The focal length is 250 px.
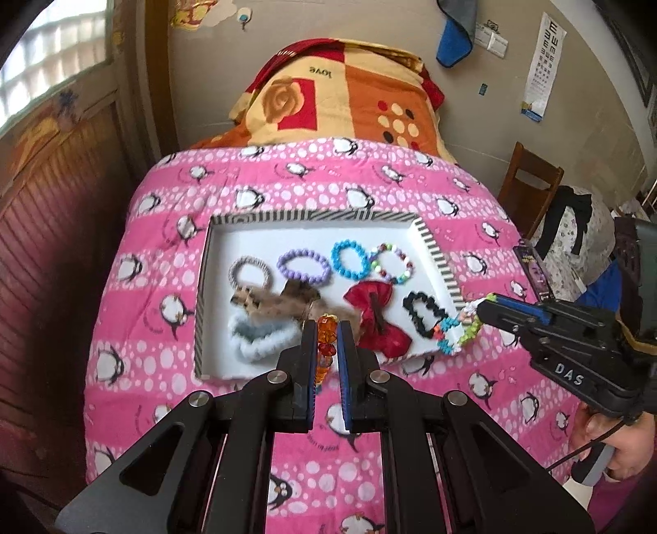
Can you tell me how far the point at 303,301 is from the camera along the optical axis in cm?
24.4

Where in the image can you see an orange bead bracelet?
[325, 331]

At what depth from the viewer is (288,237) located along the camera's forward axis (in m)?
0.37

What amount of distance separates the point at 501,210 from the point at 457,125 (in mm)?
448

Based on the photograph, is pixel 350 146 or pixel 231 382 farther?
pixel 350 146

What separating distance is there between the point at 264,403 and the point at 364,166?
497 mm

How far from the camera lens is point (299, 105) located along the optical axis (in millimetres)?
484

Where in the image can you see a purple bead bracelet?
(304, 267)

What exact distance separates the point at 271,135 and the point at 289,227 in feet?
0.91

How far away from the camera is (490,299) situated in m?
0.17

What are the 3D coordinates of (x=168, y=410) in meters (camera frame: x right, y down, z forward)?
(-0.171, 0.154, 0.206)

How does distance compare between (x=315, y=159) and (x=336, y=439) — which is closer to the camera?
(x=336, y=439)

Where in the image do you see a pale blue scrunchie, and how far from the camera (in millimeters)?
[259,335], 243 millimeters

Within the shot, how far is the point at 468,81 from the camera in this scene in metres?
0.59

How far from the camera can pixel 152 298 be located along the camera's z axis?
0.28 metres

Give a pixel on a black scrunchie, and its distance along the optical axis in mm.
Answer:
(425, 314), 325 mm

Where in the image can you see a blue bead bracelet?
[350, 260]

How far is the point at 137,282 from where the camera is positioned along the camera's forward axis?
0.911 feet

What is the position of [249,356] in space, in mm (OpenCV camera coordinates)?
(-74, 85, 228)

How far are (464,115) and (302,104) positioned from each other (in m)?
0.64

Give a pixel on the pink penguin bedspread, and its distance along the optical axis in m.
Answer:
(156, 353), 0.238 m

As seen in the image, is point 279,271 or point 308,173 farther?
point 308,173

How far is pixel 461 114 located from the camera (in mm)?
703
